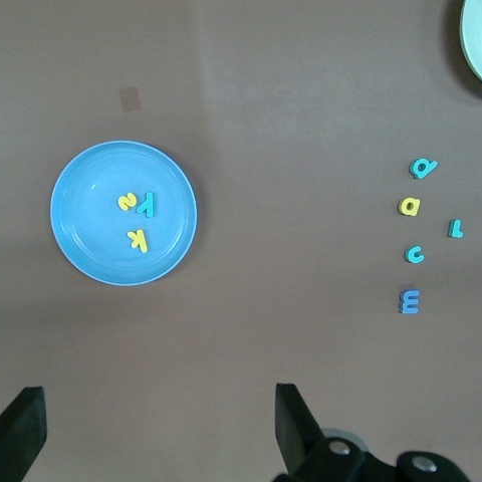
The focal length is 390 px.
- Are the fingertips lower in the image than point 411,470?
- no
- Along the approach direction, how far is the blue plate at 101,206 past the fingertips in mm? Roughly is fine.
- roughly 387 mm
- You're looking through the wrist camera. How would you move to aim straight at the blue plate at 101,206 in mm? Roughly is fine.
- left by 109 mm, up by 83 mm
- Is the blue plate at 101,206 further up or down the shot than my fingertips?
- up
